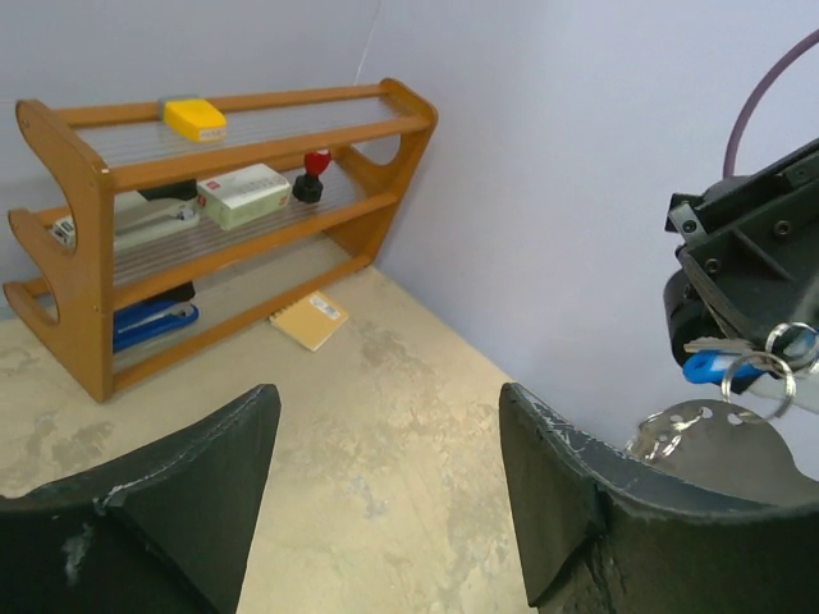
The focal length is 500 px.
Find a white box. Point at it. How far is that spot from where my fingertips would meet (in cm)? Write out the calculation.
Where the fingertips would meet: pixel (388, 395), depth: about 14.8 cm
White box: pixel (237, 197), depth: about 59.1 cm
Forward = object depth - fingertip depth = 59.1 - 14.8 = 44.3 cm
Right of the fingertips: about -20.4 cm
Down from the fingertips: about -16.0 cm
Straight-line distance = sqrt(forward^2 + right^2 + down^2) = sqrt(44.3^2 + (-20.4)^2 + (-16.0)^2) = 51.3 cm
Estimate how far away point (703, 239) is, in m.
0.226
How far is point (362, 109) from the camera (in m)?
0.665
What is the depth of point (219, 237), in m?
0.594
